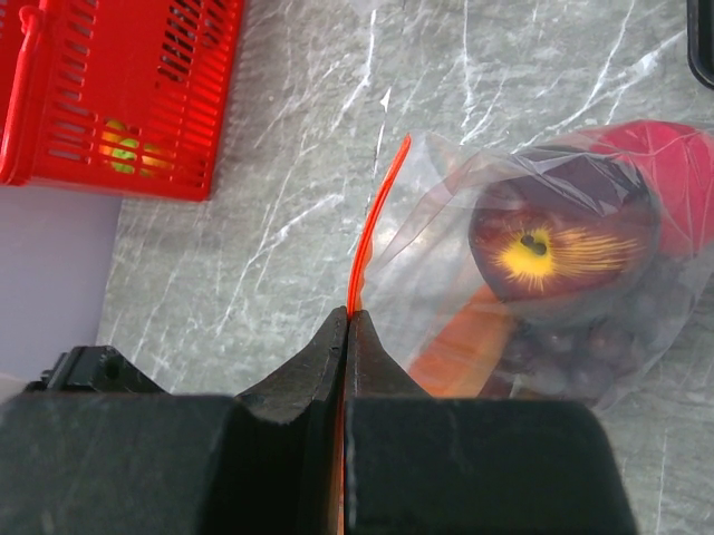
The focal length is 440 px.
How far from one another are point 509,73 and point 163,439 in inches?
16.87

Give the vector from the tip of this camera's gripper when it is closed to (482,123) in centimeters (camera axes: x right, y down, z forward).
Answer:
(11.2, -14.8, 25.0)

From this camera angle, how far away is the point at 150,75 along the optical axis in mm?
501

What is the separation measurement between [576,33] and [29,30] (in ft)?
1.557

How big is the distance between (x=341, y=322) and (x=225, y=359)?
1.542 feet

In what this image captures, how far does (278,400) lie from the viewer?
7.4 centimetres

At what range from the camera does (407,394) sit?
0.078 meters

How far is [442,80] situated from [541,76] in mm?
94

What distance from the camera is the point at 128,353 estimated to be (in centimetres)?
68.0

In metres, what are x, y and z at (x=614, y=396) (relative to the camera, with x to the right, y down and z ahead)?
(0.177, 0.093, 0.309)

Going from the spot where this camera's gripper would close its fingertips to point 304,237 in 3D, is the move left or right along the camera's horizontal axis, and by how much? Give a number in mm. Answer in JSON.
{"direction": "left", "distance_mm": 65}

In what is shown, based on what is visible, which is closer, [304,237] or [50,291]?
[304,237]

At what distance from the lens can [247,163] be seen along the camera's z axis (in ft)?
1.876

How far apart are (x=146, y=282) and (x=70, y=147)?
28.0cm

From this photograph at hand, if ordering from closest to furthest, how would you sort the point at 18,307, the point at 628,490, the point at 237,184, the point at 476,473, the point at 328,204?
the point at 476,473 → the point at 628,490 → the point at 328,204 → the point at 237,184 → the point at 18,307

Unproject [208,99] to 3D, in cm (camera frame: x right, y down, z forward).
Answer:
(-20.9, -22.0, 57.8)

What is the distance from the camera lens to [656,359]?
295 millimetres

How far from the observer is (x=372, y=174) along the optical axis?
460 millimetres

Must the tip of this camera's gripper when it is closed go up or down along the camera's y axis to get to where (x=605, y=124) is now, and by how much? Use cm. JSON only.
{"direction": "up", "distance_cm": 13.0}

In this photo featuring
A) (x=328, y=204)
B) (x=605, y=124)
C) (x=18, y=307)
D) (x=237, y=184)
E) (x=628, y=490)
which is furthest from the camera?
(x=18, y=307)

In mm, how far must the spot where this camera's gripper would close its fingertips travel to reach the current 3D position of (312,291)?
342

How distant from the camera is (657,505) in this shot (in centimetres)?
29.9

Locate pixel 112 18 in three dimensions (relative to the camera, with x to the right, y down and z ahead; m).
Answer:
(-0.264, -0.258, 0.451)

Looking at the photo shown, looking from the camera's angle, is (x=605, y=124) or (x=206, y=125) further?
(x=206, y=125)

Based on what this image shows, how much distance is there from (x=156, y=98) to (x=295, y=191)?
196 millimetres

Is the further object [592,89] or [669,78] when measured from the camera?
[592,89]

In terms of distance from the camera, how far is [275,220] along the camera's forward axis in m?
0.533
